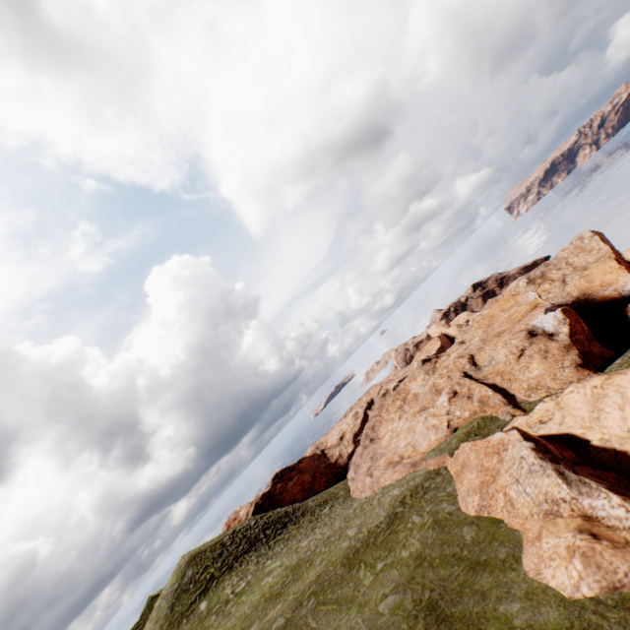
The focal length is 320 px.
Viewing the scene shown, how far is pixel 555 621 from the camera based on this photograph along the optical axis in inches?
393

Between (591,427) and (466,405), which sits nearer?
(591,427)

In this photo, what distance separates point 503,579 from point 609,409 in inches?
451

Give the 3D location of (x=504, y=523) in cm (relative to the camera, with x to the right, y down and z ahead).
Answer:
(971, 1067, 1614)

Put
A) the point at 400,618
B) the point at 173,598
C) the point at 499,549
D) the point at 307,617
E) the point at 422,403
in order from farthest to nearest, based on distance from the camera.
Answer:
the point at 422,403
the point at 173,598
the point at 307,617
the point at 499,549
the point at 400,618

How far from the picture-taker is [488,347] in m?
40.7

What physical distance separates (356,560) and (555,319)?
29.8 metres

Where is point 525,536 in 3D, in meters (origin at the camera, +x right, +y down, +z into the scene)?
(9.63, 10.17, 14.44)

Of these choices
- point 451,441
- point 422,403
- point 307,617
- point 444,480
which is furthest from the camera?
point 422,403

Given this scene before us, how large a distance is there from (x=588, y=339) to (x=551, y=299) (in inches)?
1151

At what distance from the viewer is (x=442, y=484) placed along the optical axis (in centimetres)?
2402

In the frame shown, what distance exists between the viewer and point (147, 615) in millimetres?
49656

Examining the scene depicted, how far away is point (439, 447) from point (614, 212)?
87029mm

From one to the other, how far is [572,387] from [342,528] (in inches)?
887

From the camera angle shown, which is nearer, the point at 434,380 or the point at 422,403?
the point at 434,380

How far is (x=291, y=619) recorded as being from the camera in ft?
61.1

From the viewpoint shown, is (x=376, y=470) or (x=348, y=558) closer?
(x=348, y=558)

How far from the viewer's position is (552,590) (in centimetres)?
1116

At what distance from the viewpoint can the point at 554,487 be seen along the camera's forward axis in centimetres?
1397

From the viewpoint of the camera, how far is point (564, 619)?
32.6 feet

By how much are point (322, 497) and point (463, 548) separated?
32363 millimetres

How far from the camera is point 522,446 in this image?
16.7 metres

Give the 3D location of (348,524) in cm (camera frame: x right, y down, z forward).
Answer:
(312, 1922, 2894)
